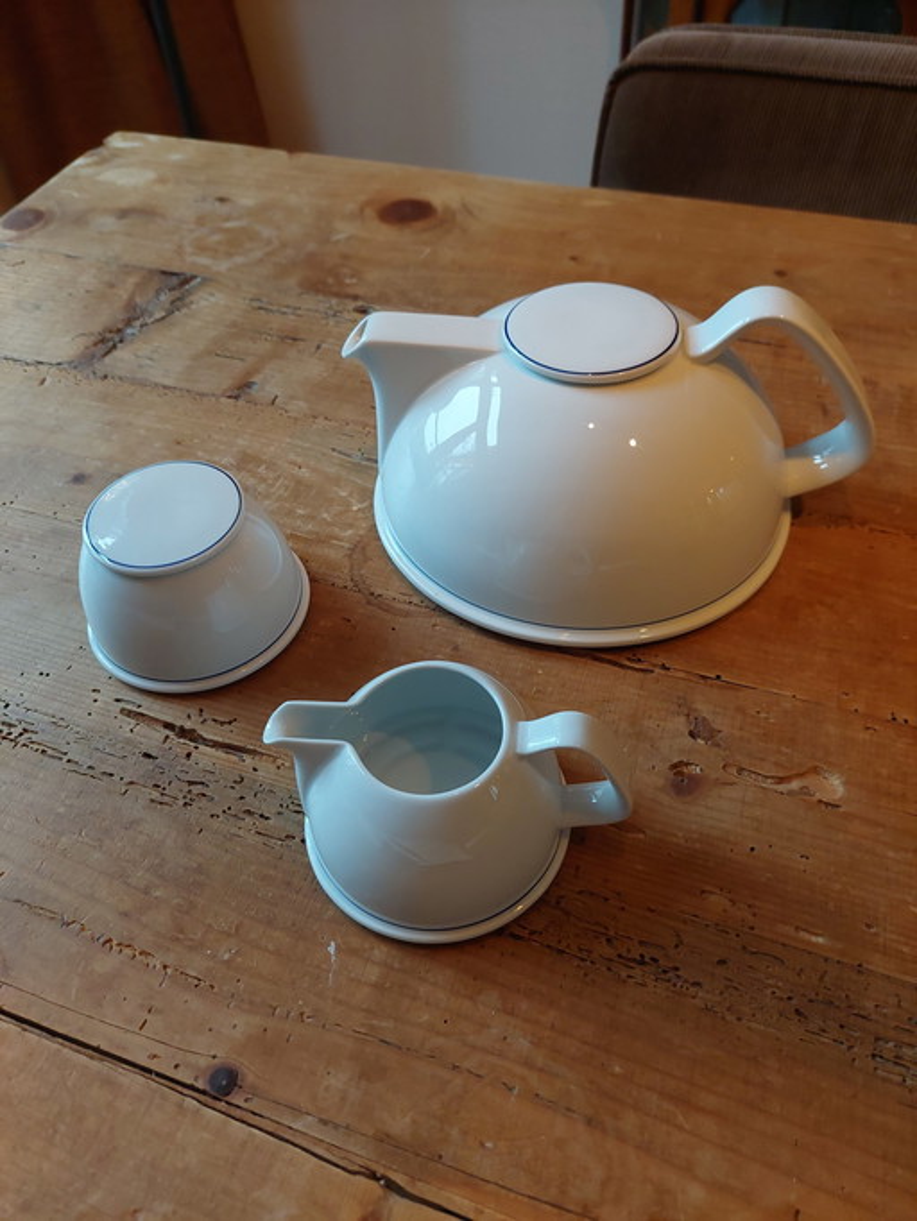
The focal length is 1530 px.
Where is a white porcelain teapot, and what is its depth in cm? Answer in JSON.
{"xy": [593, 459], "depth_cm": 67.6}
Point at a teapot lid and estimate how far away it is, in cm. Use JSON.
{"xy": [591, 332], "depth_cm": 69.7}
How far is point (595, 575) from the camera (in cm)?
69.3
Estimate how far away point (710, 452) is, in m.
0.690
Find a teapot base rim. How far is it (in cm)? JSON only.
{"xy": [582, 634], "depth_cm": 71.2}
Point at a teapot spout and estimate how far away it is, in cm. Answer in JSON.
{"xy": [416, 355], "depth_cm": 71.9}
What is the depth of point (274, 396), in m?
0.857
